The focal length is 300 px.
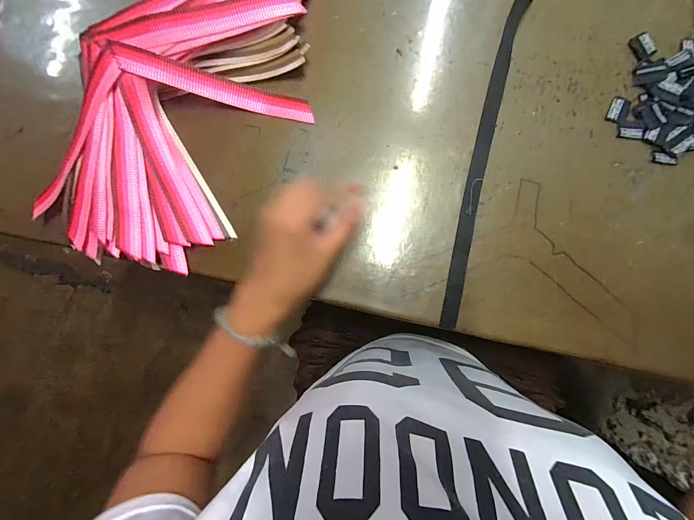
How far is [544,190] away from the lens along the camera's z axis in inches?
12.25

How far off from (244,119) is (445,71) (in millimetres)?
228

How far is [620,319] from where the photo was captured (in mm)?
299

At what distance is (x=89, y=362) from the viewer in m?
0.447

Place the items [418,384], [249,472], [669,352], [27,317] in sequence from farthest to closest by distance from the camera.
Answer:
[27,317], [669,352], [418,384], [249,472]

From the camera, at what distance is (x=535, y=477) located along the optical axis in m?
0.169

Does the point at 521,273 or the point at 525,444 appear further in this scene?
the point at 521,273

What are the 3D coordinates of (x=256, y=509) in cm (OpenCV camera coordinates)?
(-4.5, 12.3, 14.9)

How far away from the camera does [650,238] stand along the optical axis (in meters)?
0.300

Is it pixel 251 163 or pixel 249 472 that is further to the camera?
pixel 251 163

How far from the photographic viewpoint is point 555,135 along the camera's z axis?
0.313 meters

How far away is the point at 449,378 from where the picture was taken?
259 mm

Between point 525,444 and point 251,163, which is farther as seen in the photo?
point 251,163

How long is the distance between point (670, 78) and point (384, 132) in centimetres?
28.2

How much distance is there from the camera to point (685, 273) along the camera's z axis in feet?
0.966

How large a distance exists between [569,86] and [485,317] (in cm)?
25.7

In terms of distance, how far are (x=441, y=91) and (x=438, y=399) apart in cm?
30.7

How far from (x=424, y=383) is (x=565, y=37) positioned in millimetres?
382

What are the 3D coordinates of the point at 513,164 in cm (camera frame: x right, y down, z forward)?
(17.5, -10.0, 31.7)

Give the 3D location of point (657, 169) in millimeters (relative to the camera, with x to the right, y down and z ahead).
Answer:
(313, -91, 304)

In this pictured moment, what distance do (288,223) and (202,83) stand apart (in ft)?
0.709

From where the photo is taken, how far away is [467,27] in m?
0.327

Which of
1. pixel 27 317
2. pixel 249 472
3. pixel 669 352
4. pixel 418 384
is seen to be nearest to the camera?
pixel 249 472
